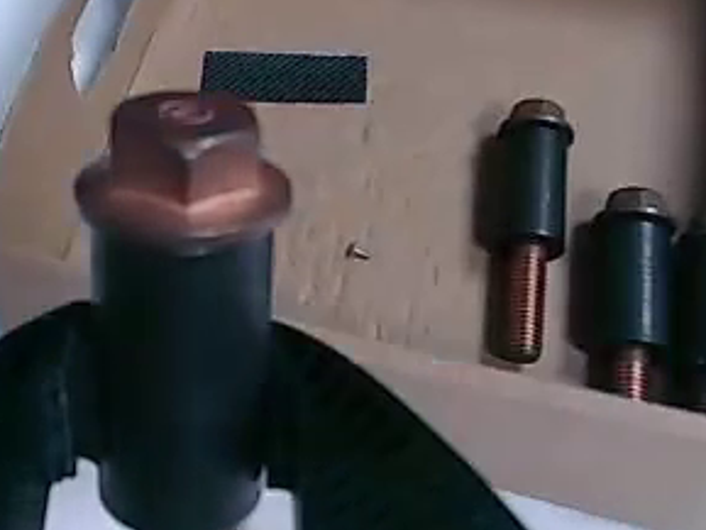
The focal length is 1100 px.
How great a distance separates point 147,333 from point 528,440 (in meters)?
0.147

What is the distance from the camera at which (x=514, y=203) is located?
30.8 cm

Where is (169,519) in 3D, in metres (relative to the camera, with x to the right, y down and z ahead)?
(-0.022, 0.031, 0.135)

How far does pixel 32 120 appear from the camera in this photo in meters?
0.269

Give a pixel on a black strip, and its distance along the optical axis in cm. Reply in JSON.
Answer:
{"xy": [284, 79], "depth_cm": 34.0}

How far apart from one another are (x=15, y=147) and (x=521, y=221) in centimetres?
13.5

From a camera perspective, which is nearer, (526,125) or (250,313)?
(250,313)

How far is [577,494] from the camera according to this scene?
274mm

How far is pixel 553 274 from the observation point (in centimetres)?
31.3

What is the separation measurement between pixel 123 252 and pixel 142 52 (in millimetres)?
237

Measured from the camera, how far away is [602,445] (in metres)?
0.245

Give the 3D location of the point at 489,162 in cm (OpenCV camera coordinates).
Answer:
(4.0, -3.0, 33.0)

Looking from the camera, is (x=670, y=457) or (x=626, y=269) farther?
(x=626, y=269)

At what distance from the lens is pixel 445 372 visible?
9.07 inches

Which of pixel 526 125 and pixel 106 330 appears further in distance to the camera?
pixel 526 125

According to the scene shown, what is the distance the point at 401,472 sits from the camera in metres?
0.111

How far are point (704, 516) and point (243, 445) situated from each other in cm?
16.7

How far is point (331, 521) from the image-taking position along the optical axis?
0.102 m
